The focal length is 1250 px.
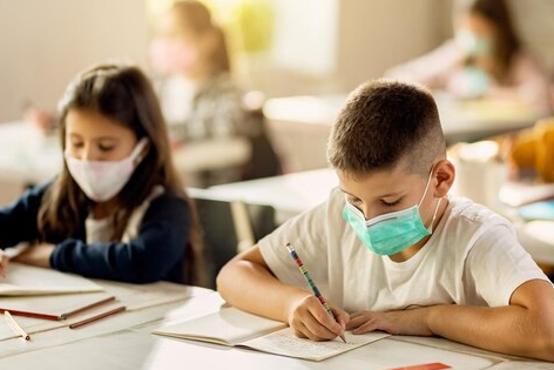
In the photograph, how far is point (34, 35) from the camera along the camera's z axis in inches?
204

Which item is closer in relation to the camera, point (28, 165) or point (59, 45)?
point (28, 165)

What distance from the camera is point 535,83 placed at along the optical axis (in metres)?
5.76

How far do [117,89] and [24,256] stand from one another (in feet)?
1.29

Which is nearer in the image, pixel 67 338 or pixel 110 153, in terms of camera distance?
pixel 67 338

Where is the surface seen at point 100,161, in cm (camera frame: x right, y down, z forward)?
(-36, -5, 260)

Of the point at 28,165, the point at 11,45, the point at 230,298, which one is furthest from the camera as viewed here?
the point at 11,45

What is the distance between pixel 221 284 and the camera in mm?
2224

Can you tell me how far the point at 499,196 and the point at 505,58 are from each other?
2818 millimetres

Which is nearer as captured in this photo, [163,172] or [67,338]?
[67,338]

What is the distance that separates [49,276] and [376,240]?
0.73 m

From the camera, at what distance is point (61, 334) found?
6.62 feet

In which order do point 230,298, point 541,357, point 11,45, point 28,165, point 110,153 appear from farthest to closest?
1. point 11,45
2. point 28,165
3. point 110,153
4. point 230,298
5. point 541,357

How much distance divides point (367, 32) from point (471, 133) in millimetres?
2184

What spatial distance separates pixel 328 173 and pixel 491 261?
1.83 m

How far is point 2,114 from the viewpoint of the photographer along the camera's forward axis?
5124mm

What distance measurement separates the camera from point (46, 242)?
106 inches

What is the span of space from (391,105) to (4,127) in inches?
118

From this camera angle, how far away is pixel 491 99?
18.8 feet

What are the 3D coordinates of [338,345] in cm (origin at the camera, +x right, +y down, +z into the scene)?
(9, 25, 192)

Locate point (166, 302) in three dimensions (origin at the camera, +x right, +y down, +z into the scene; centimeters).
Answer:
(-20, 21, 224)

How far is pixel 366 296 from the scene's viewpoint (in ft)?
7.00

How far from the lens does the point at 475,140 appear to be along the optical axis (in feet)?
15.9
